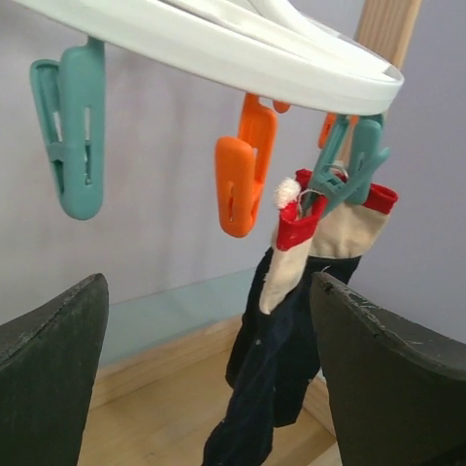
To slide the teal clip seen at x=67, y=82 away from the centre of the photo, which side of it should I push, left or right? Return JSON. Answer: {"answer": "right"}
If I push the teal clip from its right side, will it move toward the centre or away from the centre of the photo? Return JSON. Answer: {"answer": "away from the centre"}
